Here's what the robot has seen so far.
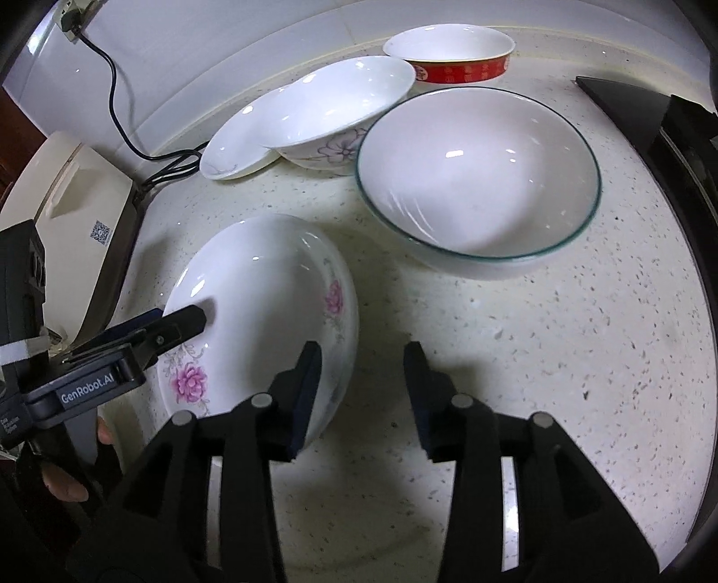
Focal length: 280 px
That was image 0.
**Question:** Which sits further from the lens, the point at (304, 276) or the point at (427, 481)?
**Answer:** the point at (304, 276)

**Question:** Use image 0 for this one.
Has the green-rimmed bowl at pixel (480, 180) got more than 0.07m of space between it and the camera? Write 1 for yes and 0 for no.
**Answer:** 1

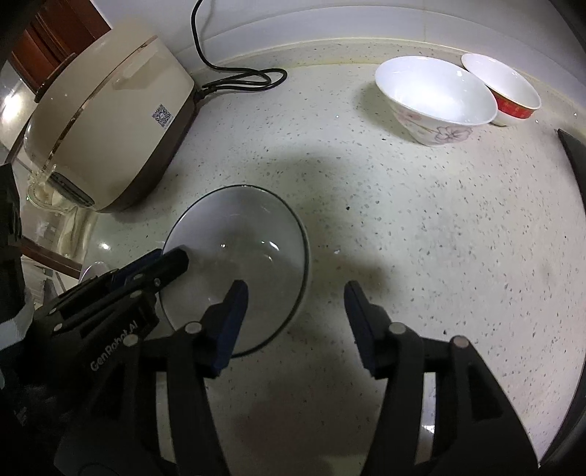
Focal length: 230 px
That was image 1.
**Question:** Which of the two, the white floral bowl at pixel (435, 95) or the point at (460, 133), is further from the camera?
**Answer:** My answer is the white floral bowl at pixel (435, 95).

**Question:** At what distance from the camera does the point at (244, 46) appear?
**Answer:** The depth is 0.229m.

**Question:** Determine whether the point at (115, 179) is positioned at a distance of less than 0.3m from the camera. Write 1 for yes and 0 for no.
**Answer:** 1

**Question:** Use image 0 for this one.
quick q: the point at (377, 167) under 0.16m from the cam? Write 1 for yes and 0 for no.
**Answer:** 1

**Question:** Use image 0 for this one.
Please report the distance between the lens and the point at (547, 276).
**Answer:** Its depth is about 0.106m.

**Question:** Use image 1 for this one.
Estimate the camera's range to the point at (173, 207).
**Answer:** It's roughly 0.207m from the lens.

